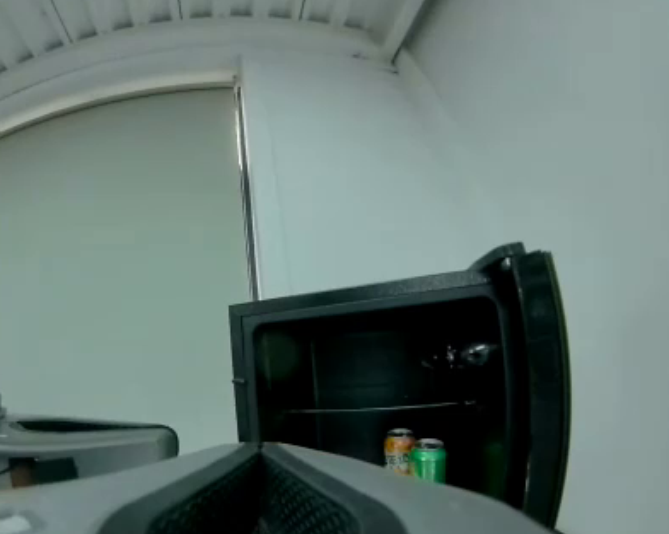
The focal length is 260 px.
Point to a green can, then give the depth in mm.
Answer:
[432, 463], 359 mm

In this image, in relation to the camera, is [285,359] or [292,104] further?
[292,104]

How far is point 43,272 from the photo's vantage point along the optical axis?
705mm

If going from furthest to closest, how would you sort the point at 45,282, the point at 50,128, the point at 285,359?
the point at 50,128, the point at 45,282, the point at 285,359

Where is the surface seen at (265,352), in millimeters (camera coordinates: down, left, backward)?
(122, 95, -344)

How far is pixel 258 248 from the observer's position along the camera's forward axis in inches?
36.99

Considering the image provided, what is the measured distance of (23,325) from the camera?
1.967 ft

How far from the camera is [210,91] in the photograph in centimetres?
130.8

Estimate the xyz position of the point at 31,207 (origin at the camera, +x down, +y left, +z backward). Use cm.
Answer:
(-40.7, 148.8, -75.3)

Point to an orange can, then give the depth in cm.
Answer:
[400,451], 42.4 cm

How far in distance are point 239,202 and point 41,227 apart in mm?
1023

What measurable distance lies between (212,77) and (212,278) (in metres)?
1.262

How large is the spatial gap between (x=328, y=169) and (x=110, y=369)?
1.261m

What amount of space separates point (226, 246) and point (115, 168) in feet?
2.423

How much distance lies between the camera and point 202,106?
1.247 m

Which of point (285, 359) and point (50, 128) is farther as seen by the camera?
point (50, 128)

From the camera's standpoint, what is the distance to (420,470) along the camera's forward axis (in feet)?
1.186

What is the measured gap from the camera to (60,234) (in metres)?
0.782

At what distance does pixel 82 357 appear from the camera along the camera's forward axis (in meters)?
0.685
